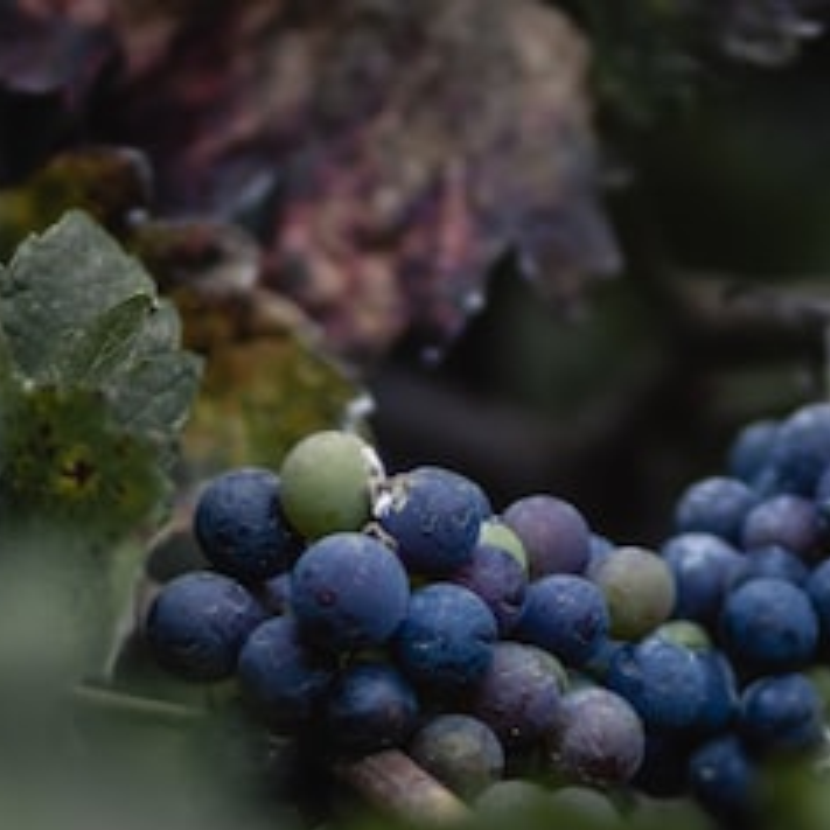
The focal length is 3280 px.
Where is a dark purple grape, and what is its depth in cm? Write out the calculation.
Pixel: (201, 625)
Opposite edges: (159, 663), (243, 586)
Span in the image = sqrt((243 - 159)^2 + (663 - 586)^2) = 114 px
True span: about 1.3 cm
Depth = focal length * true span / span in the image = 3280 * 1.3 / 114 = 37.4 cm
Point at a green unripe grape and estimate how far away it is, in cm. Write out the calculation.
Pixel: (330, 485)
Opposite edges: (302, 534), (355, 436)
Span in the image = sqrt((355 - 302)^2 + (534 - 436)^2) = 111 px
True span: about 1.3 cm
Depth = focal length * true span / span in the image = 3280 * 1.3 / 111 = 38.4 cm
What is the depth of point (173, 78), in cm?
51.7
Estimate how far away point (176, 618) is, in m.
0.371
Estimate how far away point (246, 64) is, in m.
0.521
